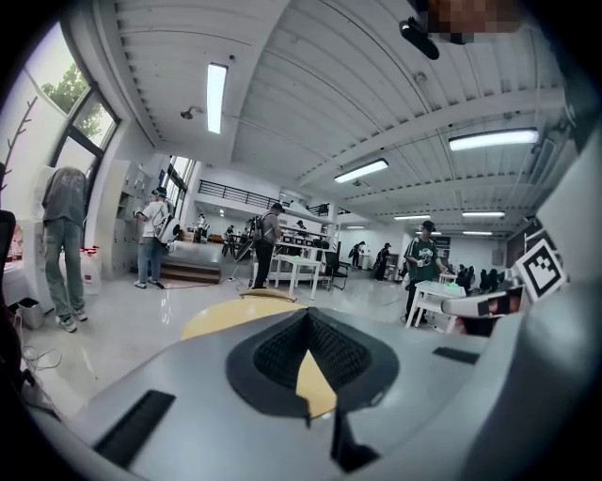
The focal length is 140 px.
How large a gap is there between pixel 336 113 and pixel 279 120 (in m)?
0.885

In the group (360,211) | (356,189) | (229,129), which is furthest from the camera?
(360,211)

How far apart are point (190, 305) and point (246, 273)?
6.161 feet

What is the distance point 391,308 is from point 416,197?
10.385 ft

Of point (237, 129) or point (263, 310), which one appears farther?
point (237, 129)

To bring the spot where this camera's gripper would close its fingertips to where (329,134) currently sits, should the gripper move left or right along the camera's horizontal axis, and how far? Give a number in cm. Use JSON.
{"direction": "right", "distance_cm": 42.0}

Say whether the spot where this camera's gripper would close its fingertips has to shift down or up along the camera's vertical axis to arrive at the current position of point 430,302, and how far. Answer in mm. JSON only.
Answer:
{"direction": "down", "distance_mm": 737}

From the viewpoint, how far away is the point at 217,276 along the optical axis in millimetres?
2629

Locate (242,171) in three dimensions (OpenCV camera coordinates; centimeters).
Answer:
(-155.6, -172.2, 322.1)

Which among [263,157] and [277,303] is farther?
[263,157]

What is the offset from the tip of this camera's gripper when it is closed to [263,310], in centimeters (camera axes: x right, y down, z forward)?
(-19.2, 27.5, 49.2)

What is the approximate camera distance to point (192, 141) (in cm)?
230.8

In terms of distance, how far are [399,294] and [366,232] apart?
108.96 inches

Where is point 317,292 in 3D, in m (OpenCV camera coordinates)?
(0.314, 1.236, 3.161)

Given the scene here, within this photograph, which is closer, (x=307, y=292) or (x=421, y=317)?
(x=421, y=317)

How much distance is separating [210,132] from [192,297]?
301.0cm

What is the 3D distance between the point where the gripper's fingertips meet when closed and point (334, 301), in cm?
298.6

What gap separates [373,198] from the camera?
3.962 m

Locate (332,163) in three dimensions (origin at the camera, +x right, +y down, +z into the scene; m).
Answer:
(0.591, -1.566, 2.703)

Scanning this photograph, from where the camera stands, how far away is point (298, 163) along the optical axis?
3.123m

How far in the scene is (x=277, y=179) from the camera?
366.7 centimetres

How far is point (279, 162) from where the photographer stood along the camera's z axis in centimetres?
318.6

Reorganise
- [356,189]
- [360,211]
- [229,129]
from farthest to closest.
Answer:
[360,211], [356,189], [229,129]

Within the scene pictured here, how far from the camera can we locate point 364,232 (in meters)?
5.630

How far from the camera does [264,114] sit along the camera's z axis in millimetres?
1723

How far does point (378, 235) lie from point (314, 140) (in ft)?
14.673

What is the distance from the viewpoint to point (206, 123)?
1835 mm
